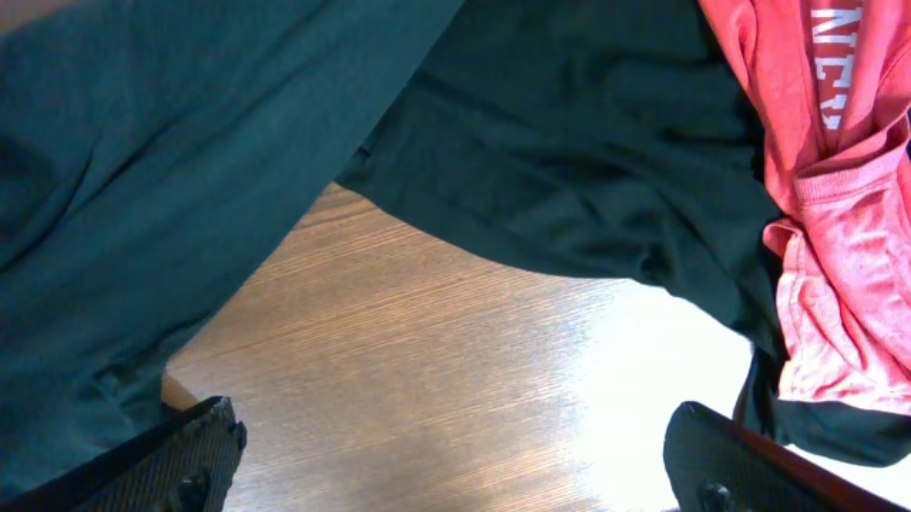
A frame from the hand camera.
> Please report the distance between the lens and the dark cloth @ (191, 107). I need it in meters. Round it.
0.34 metres
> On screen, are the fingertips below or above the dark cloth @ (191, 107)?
below
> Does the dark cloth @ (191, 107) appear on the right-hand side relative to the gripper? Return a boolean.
false
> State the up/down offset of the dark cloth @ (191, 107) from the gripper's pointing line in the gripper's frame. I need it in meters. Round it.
0.03 metres up
